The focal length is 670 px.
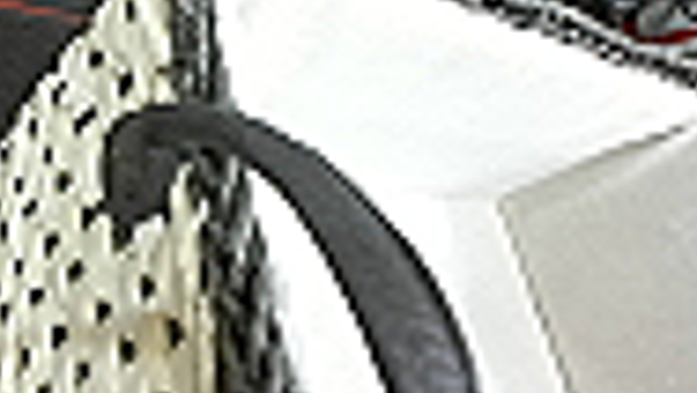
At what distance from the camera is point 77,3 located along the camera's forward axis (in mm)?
927

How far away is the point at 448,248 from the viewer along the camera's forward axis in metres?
0.447

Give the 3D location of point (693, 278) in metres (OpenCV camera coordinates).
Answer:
(0.198, 0.047, 0.420)

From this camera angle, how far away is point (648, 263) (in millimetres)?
434

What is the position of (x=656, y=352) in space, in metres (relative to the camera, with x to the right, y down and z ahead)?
(0.183, 0.093, 0.435)

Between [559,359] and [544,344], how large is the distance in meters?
0.013

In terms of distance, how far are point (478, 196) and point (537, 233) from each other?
0.046 meters

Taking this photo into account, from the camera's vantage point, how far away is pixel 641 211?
0.434m

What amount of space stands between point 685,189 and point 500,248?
118 millimetres

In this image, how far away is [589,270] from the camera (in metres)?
0.453

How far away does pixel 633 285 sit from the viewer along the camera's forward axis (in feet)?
1.444

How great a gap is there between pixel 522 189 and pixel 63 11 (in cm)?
73.0

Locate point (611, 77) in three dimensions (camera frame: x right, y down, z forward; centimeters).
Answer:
(13.6, -6.3, 36.5)

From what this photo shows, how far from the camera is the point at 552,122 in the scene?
15.55 inches

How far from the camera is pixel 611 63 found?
357 millimetres

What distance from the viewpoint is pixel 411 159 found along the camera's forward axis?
15.96 inches
